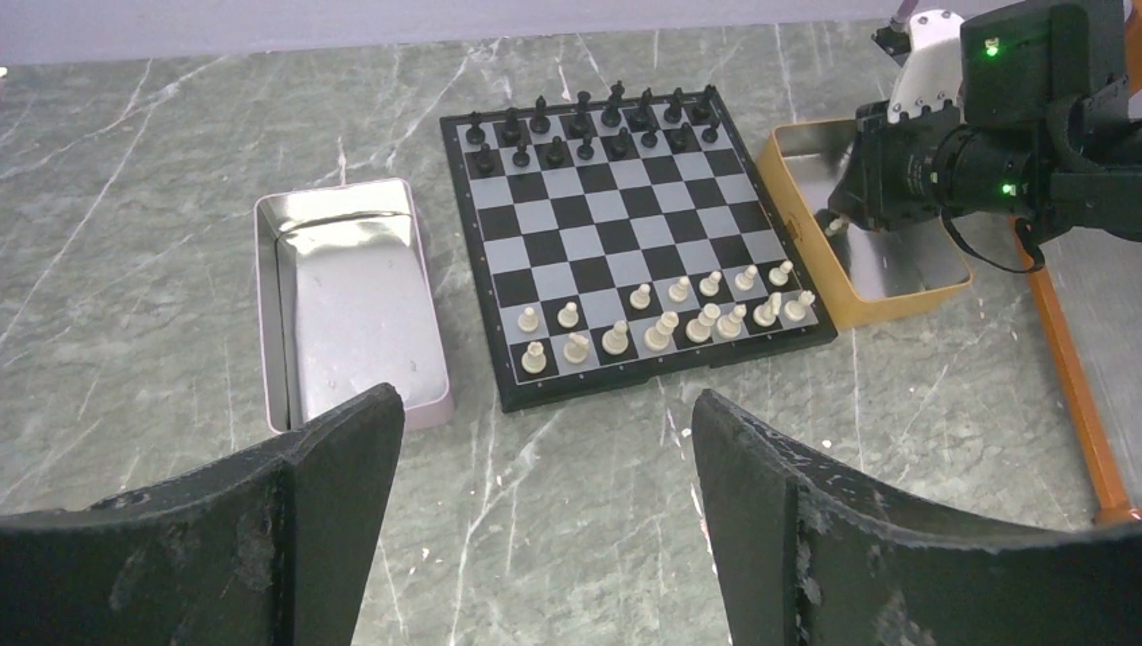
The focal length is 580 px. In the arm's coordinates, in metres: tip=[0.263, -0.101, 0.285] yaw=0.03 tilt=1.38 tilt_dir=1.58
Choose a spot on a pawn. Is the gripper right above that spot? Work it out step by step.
Pawn: at (533, 357)
Spot straight below the gripper: (508, 545)
Error right in the image: about 0.010 m
Error up in the image: about 0.128 m
Image right, in the arm's axes = (cos(yaw), sin(yaw)) = (cos(0.03), sin(0.03)) = (1.000, 0.030)
Image up, in the arm's axes = (-sin(yaw), cos(yaw)) = (-0.030, 1.000)
Move = error right * image right + error up * image up = 0.010 * (1.000, 0.030) + 0.128 * (-0.030, 1.000) = (0.006, 0.128) m
Goal = tip + move = (0.263, -0.101) + (0.006, 0.128) = (0.269, 0.027) m
Length of the move = sqrt(0.006^2 + 0.128^2) = 0.128 m
Lined up (within 0.02 m)? 0.128 >= 0.02, so no
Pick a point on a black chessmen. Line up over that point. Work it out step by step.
Black chessmen: at (540, 124)
Spot straight below the gripper: (508, 545)
Error right in the image: about 0.006 m
Error up in the image: about 0.364 m
Image right, in the arm's axes = (cos(yaw), sin(yaw)) = (cos(0.03), sin(0.03)) = (1.000, 0.030)
Image up, in the arm's axes = (-sin(yaw), cos(yaw)) = (-0.030, 1.000)
Move = error right * image right + error up * image up = 0.006 * (1.000, 0.030) + 0.364 * (-0.030, 1.000) = (-0.005, 0.364) m
Goal = tip + move = (0.263, -0.101) + (-0.005, 0.364) = (0.258, 0.263) m
Length of the move = sqrt((-0.005)^2 + 0.364^2) = 0.364 m
Lined up already (within 0.02 m)? 0.364 >= 0.02, so no
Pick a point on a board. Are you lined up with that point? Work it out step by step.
Board: at (601, 225)
Spot straight below the gripper: (508, 545)
Error right in the image: about 0.062 m
Error up in the image: about 0.258 m
Image right, in the arm's axes = (cos(yaw), sin(yaw)) = (cos(0.03), sin(0.03)) = (1.000, 0.030)
Image up, in the arm's axes = (-sin(yaw), cos(yaw)) = (-0.030, 1.000)
Move = error right * image right + error up * image up = 0.062 * (1.000, 0.030) + 0.258 * (-0.030, 1.000) = (0.054, 0.260) m
Goal = tip + move = (0.263, -0.101) + (0.054, 0.260) = (0.317, 0.159) m
Length of the move = sqrt(0.054^2 + 0.260^2) = 0.266 m
Lined up (within 0.02 m)? 0.266 >= 0.02, so no
